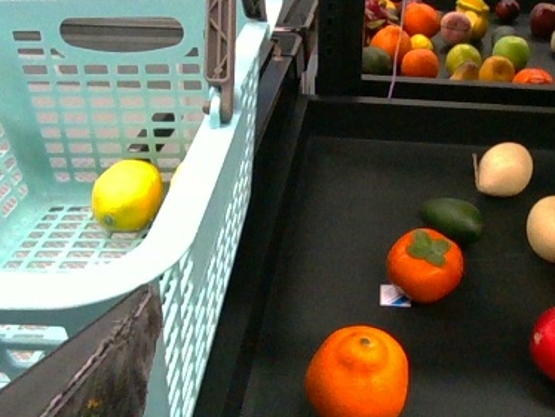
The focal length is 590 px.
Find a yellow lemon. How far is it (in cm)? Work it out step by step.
Position in the image: (126, 190)
Edge pixels: (126, 159), (126, 230)
Size in the image = 230 - 159 = 71 px
True size ≈ 6.3 cm
Distance from the camera = focal length · true size / size in the image = 590 · 6.3 / 71 = 52.4 cm
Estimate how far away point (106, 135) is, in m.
0.549
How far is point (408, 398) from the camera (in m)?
0.558
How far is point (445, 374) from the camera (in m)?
0.583
